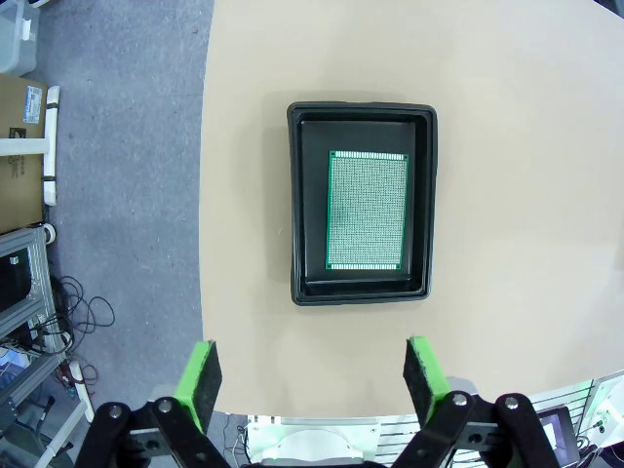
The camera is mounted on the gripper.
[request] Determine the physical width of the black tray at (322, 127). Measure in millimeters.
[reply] My estimate is 132 millimeters.
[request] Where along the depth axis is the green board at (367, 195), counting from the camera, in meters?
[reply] I'd estimate 0.345 meters.
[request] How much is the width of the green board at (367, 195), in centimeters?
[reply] It's about 8.0 centimeters across.
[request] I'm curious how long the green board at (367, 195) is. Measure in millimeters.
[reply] About 119 millimeters, I think.
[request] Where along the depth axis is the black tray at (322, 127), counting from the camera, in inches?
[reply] Looks like 12.9 inches.
